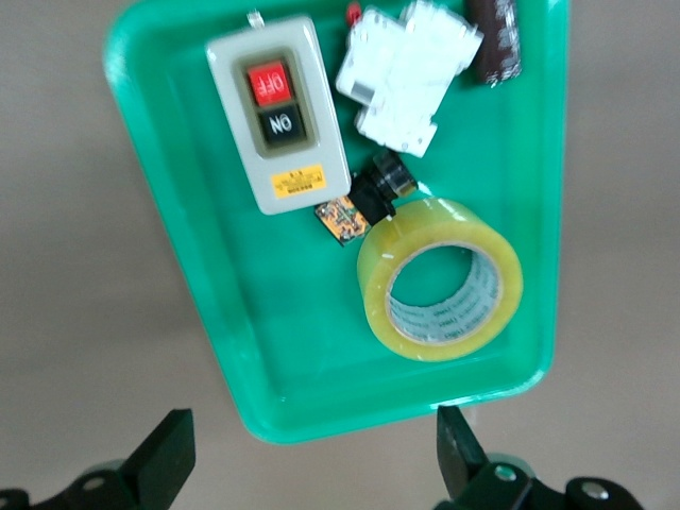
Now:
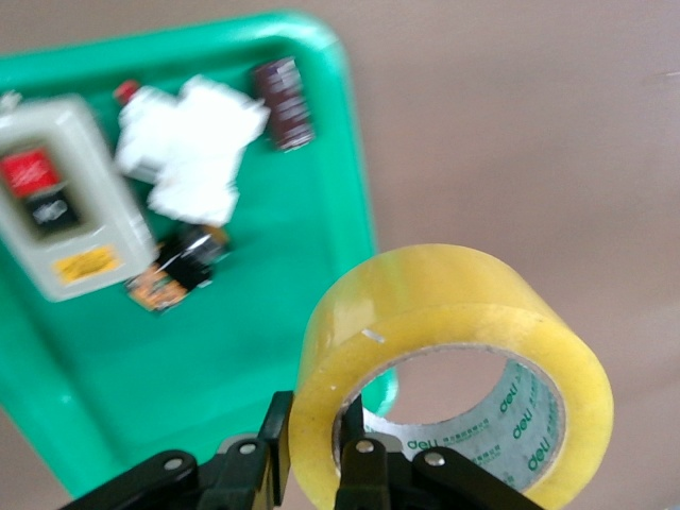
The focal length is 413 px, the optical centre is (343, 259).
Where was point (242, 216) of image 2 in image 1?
[427, 155]
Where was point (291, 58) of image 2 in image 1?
out of view
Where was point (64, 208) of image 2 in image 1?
[289, 123]
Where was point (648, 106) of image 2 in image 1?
out of view
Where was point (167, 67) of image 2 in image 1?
out of view
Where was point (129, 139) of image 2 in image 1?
[351, 61]
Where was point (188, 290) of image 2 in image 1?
[370, 224]
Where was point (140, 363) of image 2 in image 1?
[307, 296]
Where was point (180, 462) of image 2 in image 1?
on the gripper
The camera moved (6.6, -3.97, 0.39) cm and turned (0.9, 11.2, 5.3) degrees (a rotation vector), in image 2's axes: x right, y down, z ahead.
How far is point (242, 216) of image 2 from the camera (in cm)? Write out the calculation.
Match in image 1: (427, 155)
Lens distortion: small
With the camera's turn undone = (427, 155) rotated by (-0.9, -11.2, -5.3) degrees = (336, 160)
Parallax in x = 336 - 242 = 94 px
Pixels from centre = 336 - 343 = -7 px
Depth = (focal length × move right - pixels from centre × move ahead) / parallax = (413 × 6.6 - (-7) × 0.39) / 94 = (2725.8 - (-2.73)) / 94 = 2728.53 / 94 = 29.0 cm
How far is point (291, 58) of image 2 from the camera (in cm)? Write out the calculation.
Match in image 1: out of view, so can't triangulate
Depth by eye ≈ 24.7 cm
